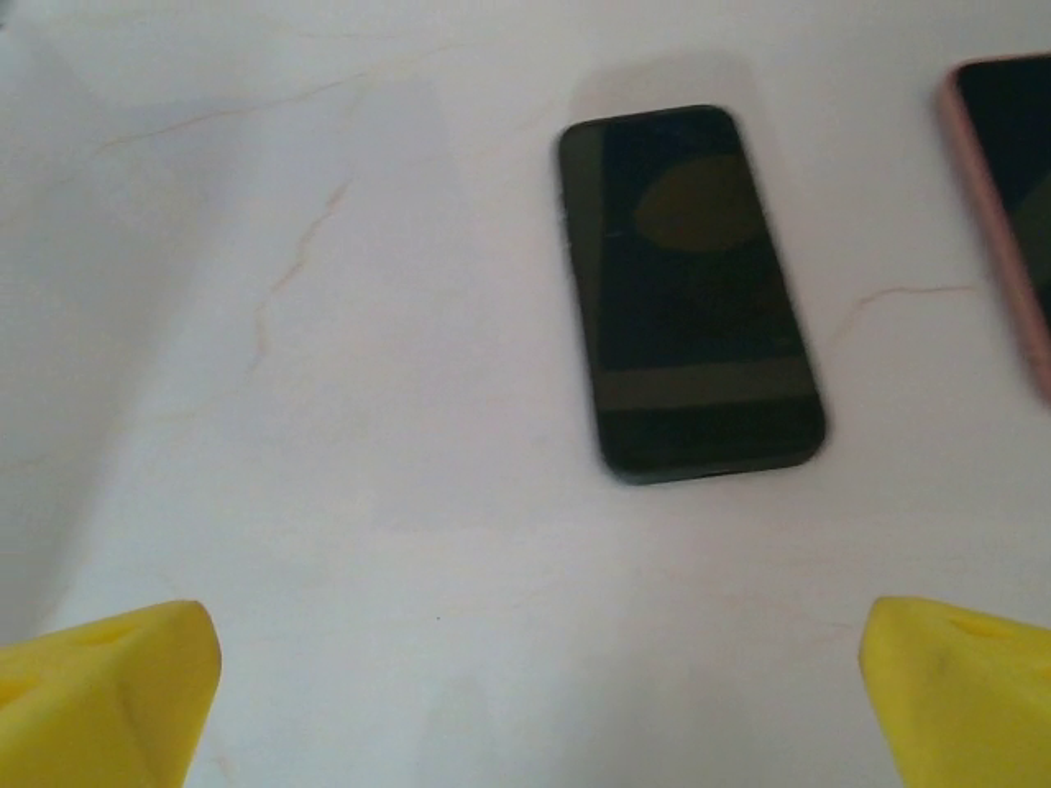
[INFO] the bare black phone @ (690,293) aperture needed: 7.2 centimetres
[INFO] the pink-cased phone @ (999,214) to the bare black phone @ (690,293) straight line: 11.2 centimetres
